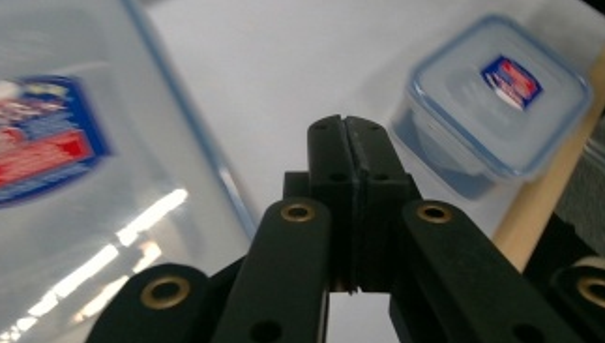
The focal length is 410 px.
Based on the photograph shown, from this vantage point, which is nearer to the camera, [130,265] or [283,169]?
[130,265]

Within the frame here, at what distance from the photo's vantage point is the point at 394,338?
210 millimetres

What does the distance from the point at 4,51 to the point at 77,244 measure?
135 mm

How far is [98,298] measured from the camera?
19.2 centimetres

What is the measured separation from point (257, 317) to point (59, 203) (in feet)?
0.64

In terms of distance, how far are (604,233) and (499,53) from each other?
1264 mm

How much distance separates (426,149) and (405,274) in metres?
0.18

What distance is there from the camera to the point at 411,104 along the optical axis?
23.7 cm

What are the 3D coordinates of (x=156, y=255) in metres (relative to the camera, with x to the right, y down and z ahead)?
(-0.073, 0.042, 0.207)

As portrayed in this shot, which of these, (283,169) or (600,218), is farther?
(600,218)

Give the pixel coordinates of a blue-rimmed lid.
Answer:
(21,152)

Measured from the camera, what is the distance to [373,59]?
1.010ft

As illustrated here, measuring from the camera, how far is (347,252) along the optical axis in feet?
0.28

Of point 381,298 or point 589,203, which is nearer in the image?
point 381,298

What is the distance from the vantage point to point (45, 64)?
247 millimetres

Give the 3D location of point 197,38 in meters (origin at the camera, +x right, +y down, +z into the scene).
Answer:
(-0.073, -0.092, 0.282)

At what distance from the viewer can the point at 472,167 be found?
225mm

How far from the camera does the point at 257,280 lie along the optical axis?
6.2cm
